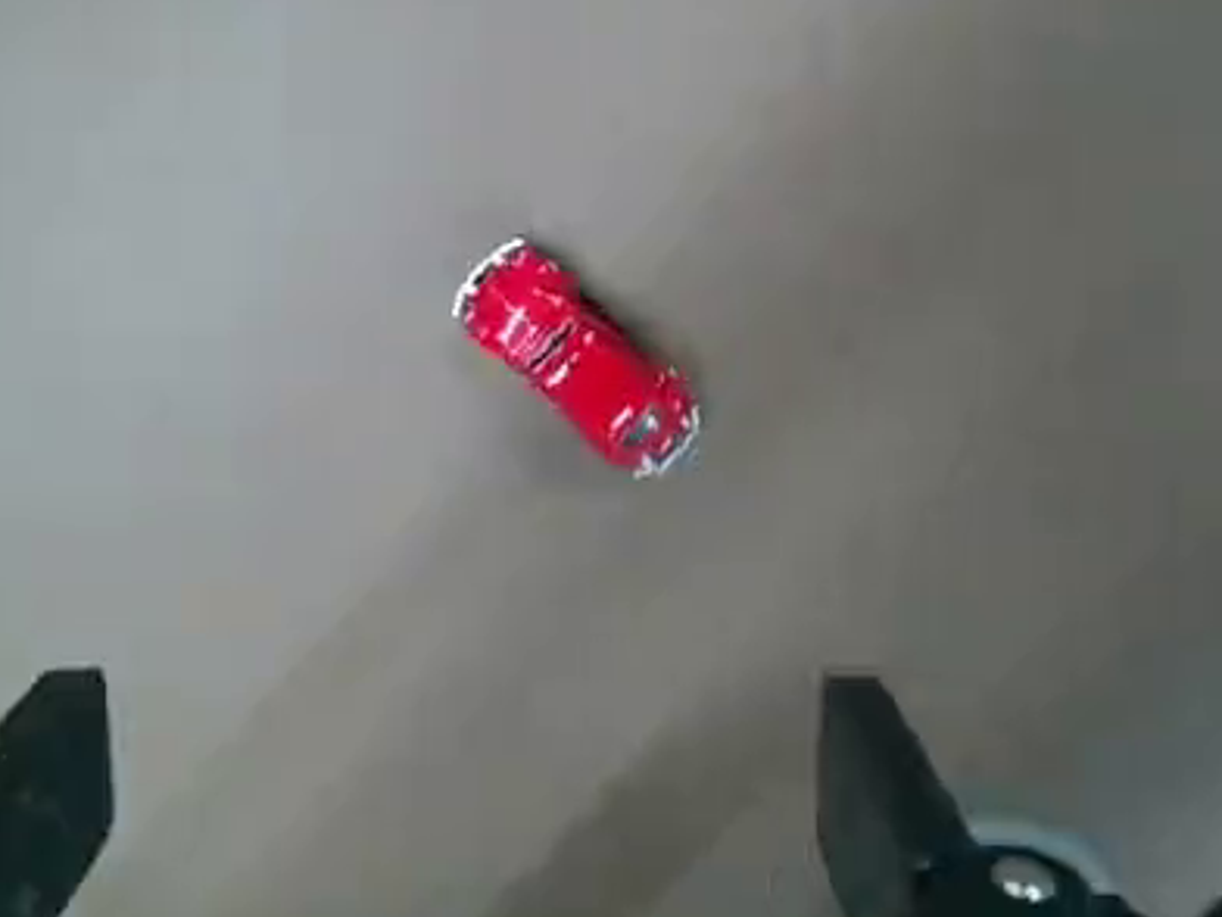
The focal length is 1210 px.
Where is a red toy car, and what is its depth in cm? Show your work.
Position in the image: (519, 300)
Endpoints: (477, 264), (683, 454)
Size in pixels = √((683 − 477)² + (454 − 264)²) = 280 px
Real size ≈ 12.0 cm
Depth = focal length × real size / size in pixels = 1210 × 12.0 / 280 = 51.9 cm
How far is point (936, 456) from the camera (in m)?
0.531
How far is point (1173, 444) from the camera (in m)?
0.529
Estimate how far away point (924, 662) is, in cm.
54.8
